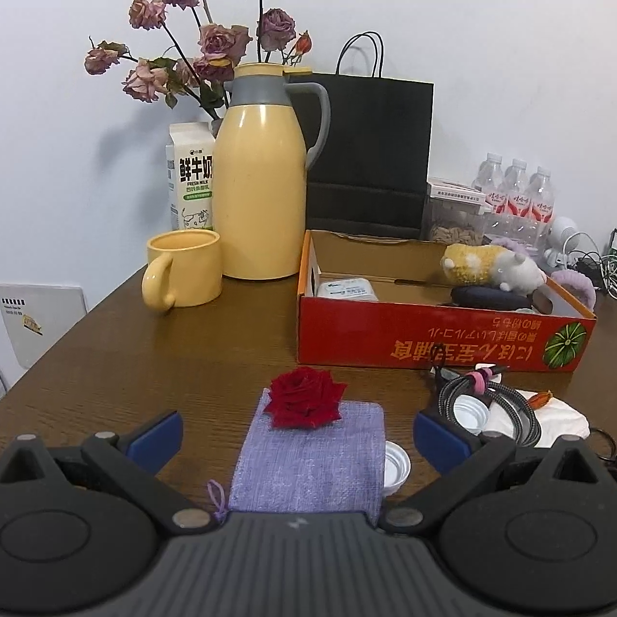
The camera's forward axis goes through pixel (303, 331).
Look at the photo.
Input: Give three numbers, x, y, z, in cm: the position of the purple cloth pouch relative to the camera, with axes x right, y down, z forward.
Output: 0.8, 9.0, 21.8
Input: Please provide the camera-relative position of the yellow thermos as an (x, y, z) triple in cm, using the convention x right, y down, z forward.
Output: -4.7, -17.3, 46.2
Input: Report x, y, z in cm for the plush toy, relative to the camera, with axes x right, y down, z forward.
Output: 24.1, -7.1, 40.8
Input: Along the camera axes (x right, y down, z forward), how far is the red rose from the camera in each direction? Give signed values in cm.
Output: 0.4, 5.2, 24.9
